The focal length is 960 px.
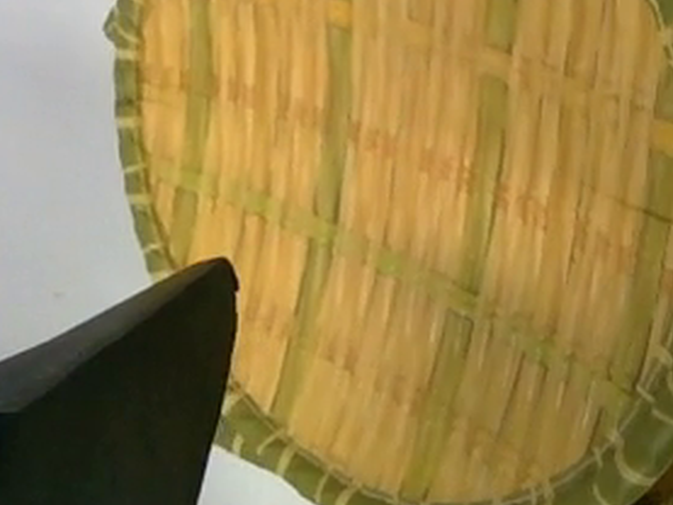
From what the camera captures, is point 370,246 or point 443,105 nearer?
point 443,105

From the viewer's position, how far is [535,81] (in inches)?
7.09

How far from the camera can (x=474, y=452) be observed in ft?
0.690

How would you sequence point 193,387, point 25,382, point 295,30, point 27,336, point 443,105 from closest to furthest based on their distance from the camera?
1. point 25,382
2. point 193,387
3. point 443,105
4. point 295,30
5. point 27,336

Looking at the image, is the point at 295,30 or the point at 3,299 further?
the point at 3,299

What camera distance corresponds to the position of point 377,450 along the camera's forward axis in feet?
0.770

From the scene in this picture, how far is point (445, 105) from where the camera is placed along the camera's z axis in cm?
20.2

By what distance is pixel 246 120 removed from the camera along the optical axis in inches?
9.83

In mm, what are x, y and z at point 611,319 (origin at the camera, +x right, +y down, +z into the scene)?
(51, 13, 175)

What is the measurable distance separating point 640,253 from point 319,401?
108mm

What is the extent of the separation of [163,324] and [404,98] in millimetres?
101

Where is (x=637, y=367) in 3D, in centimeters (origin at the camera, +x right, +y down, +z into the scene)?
(5.4, 2.1, 17.1)

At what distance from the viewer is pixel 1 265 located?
0.583 meters

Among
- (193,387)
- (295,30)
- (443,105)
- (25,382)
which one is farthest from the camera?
(295,30)

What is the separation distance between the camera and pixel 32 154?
20.58 inches

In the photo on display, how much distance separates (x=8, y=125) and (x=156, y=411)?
17.65 inches

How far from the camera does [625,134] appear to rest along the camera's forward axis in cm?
16.4

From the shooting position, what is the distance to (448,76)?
0.200 metres

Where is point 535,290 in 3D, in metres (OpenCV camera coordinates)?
(0.040, 0.008, 0.192)

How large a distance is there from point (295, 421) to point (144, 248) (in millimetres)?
64

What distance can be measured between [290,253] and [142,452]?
0.434ft
